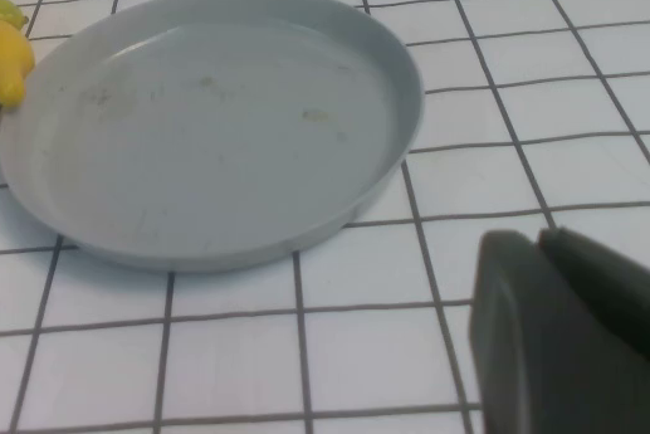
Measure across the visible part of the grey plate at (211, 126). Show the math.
Physical span ~ 18.6 cm
Edges: (0, 158), (423, 102)
Apparent span = sqrt((423 - 0)**2 + (158 - 102)**2) = 427 px
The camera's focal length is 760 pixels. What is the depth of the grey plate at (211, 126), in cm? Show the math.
Distance from the camera = focal length * physical span / apparent span = 760 * 18.6 / 427 = 33.1 cm
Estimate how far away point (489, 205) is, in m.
0.304
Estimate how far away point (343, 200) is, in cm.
31.1
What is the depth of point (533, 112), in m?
0.342
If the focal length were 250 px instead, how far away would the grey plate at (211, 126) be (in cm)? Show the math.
Distance from the camera = focal length * physical span / apparent span = 250 * 18.6 / 427 = 10.9 cm
